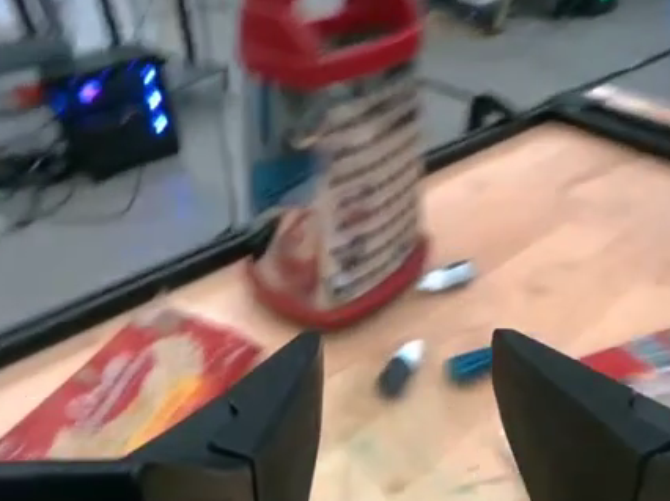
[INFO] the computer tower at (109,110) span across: 49.3 centimetres.
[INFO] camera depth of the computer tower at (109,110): 224.9 centimetres.
